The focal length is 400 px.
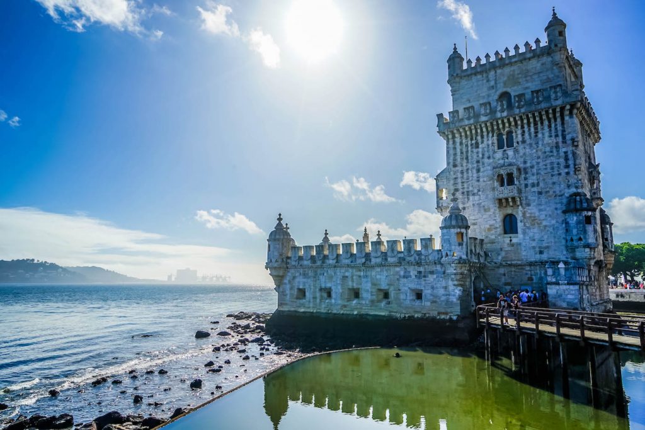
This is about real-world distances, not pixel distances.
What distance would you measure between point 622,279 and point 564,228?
60.6 meters

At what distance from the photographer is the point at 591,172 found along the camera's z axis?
26328mm

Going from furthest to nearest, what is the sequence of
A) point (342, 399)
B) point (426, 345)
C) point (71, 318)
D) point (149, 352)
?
point (71, 318) → point (149, 352) → point (426, 345) → point (342, 399)

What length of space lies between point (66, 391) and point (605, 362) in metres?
25.5

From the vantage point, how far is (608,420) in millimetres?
12969

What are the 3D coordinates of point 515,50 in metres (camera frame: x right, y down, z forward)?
(13.34, -11.36, 27.56)

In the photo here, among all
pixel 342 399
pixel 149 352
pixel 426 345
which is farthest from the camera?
pixel 149 352

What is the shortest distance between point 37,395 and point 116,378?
3.38m

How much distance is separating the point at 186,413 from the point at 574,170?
24.7m

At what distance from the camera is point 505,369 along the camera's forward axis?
1842 cm

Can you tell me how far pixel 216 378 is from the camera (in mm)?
20203

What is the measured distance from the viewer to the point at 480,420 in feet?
42.9

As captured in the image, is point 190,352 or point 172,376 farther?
point 190,352

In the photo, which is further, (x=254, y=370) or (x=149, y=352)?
(x=149, y=352)

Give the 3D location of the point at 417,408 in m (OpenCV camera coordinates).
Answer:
(3.42, 7.00, 14.40)

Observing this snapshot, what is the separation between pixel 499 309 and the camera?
65.6 ft

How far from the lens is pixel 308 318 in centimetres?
3022

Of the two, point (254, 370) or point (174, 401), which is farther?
point (254, 370)

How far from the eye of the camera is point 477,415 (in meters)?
13.5

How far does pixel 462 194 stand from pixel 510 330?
39.3 ft

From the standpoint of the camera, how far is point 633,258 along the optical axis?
197ft

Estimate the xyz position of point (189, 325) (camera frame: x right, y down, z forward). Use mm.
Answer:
(-14617, 12094, 43781)

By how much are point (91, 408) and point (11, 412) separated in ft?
11.2
